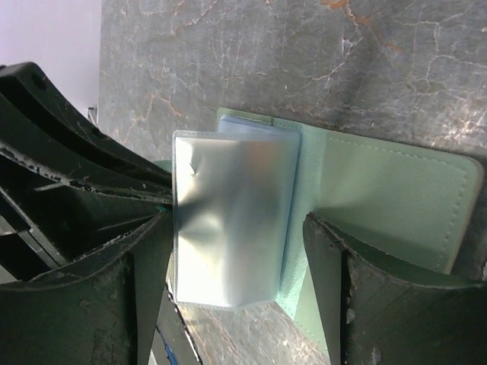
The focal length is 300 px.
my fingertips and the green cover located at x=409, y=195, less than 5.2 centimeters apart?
no

